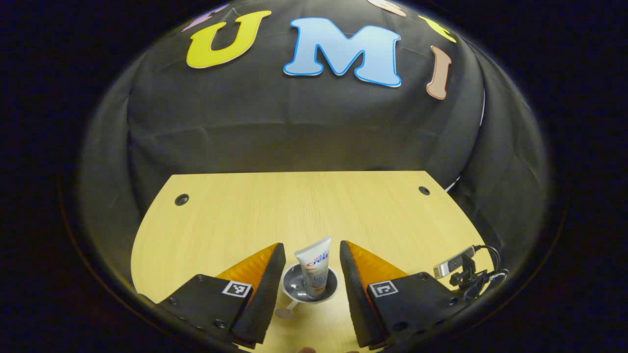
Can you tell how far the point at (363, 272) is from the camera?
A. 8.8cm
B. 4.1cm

A.

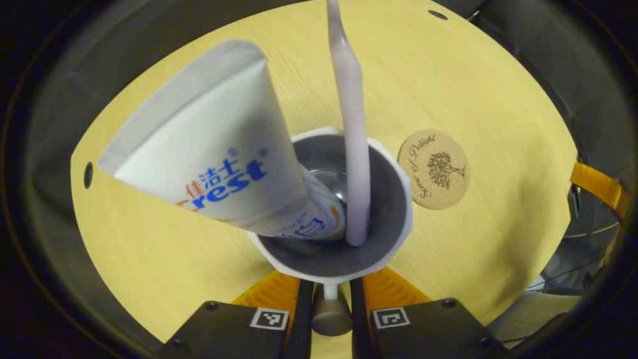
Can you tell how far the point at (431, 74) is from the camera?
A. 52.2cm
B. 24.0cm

B.

